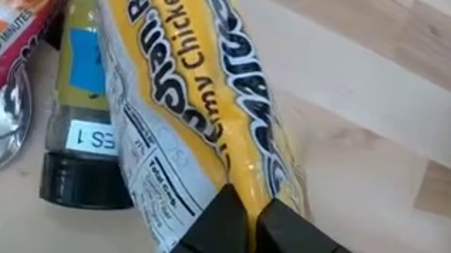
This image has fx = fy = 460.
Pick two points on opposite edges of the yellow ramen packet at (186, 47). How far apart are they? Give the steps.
True size ≈ 4.5 cm
Edge pixels: (107, 73), (245, 28)
Size in the image = √((245 − 107)² + (73 − 28)²) = 145 px
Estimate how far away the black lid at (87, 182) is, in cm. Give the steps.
True size ≈ 2.0 cm
Edge pixels: (84, 207), (90, 160)
Size in the image = √((90 − 84)² + (207 − 160)²) = 47 px
Depth = focal length × true size ÷ size in the image = 460 × 2.0 ÷ 47 = 19.6 cm
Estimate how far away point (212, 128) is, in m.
0.110
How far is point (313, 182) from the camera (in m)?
0.258
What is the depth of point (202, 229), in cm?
7.9
